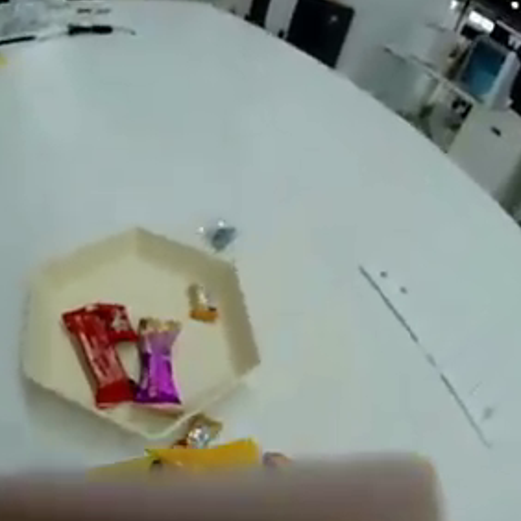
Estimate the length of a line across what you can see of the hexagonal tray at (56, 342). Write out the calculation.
Physical span: about 20.9 cm
Edges: (31, 292), (248, 371)
Apparent span = sqrt((248 - 31)^2 + (371 - 292)^2) = 231 px
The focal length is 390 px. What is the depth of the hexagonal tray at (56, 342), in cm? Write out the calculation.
Distance = focal length * physical span / apparent span = 390 * 20.9 / 231 = 35.3 cm
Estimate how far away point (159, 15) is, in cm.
118.0
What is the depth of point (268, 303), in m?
0.412
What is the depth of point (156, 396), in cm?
30.2
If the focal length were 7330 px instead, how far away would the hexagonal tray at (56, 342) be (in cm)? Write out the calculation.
Distance = focal length * physical span / apparent span = 7330 * 20.9 / 231 = 663.2 cm
